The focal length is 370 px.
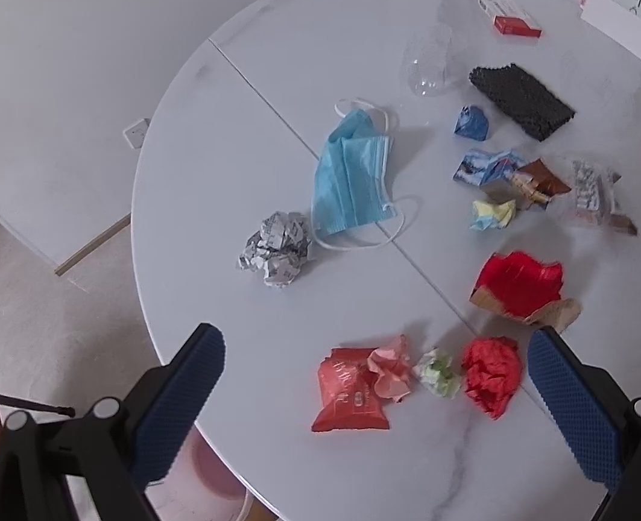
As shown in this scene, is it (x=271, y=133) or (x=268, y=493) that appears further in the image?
(x=271, y=133)

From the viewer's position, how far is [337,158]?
1.136 feet

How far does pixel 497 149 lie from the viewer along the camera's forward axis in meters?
0.387

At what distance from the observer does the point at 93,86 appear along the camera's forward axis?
88.2 centimetres

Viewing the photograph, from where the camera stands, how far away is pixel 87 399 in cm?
107.6

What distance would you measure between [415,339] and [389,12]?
22.44 inches

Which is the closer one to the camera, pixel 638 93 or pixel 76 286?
pixel 638 93

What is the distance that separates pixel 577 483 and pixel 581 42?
28.91 inches

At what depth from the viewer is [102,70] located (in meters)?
0.864

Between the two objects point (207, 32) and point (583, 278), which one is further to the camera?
point (207, 32)

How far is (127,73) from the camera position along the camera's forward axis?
0.924m

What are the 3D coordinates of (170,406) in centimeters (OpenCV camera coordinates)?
(-4.0, 3.8, 8.6)

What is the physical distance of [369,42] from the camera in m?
0.509

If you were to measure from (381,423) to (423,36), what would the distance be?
0.558 meters

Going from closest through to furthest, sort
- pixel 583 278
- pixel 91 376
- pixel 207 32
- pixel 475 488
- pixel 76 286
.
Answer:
pixel 475 488
pixel 583 278
pixel 207 32
pixel 91 376
pixel 76 286

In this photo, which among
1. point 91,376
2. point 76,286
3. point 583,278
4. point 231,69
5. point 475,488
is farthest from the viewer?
point 76,286

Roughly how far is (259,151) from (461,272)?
0.867 ft

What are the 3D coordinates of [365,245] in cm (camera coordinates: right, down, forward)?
(4.2, -1.5, 35.1)

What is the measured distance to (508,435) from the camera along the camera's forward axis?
0.842 ft

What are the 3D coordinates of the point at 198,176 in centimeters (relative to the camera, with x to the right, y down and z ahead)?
(-14.6, -9.6, 41.7)

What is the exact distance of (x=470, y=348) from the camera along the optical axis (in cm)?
26.6

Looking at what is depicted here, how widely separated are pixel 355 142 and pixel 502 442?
30.5cm

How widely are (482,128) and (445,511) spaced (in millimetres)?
388
